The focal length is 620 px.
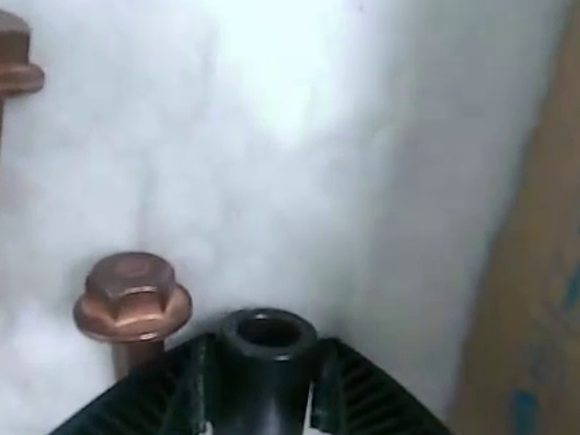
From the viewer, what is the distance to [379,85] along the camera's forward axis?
9.4cm

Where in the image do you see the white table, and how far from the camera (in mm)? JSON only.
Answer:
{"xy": [259, 90], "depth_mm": 96}

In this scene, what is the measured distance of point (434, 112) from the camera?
0.10 m

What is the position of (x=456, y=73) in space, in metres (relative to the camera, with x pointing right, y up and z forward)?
(0.024, 0.021, 0.093)

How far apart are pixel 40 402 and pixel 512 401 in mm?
84

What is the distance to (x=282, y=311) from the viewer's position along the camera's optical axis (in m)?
0.11

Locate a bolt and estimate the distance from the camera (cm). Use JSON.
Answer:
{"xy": [133, 301], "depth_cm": 9.8}

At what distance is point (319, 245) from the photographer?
0.10 m

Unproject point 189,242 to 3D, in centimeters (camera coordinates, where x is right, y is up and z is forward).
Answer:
(-1.7, -0.4, 10.3)

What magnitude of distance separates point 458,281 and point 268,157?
3.8cm

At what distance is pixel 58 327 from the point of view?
10.9cm

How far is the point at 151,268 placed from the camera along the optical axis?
101 millimetres

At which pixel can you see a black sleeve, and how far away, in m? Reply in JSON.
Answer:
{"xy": [267, 409], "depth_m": 0.106}

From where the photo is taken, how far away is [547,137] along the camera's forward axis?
9.3cm

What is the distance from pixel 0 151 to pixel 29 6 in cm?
2.3

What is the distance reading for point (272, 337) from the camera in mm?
109
